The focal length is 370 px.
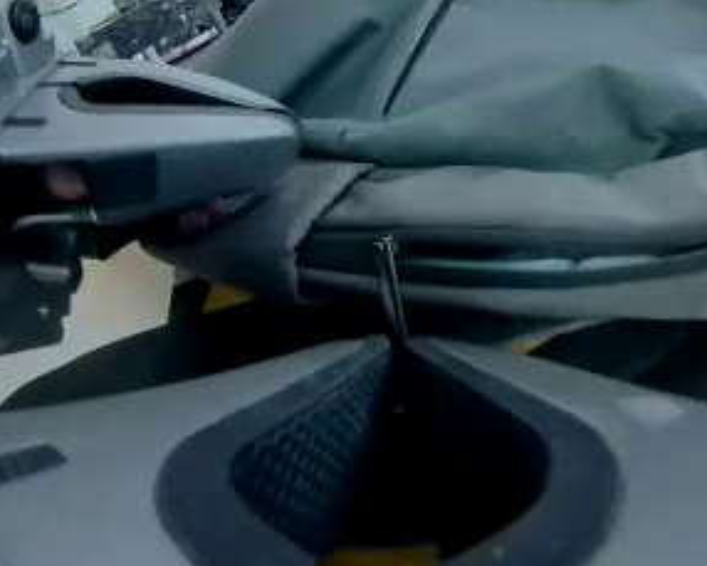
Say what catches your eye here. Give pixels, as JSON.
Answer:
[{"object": "cloth", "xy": [567, 92]}]

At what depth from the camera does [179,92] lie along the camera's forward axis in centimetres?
13.2

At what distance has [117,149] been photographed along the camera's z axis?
10.1 cm

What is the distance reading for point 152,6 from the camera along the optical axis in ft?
3.676

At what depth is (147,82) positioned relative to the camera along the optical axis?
5.16 inches
